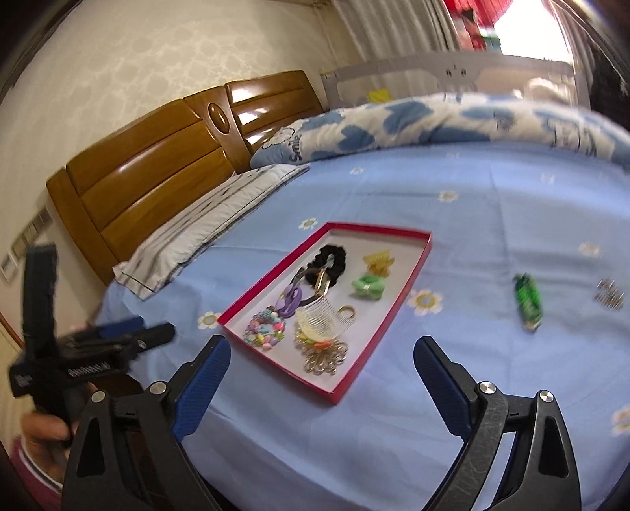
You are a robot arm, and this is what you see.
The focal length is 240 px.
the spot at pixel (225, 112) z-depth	39.0 inches
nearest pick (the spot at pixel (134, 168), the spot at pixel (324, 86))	the spot at pixel (134, 168)
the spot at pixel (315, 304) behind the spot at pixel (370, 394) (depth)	4.1 inches
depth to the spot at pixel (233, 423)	8.2 inches
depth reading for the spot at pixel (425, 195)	19.0 inches
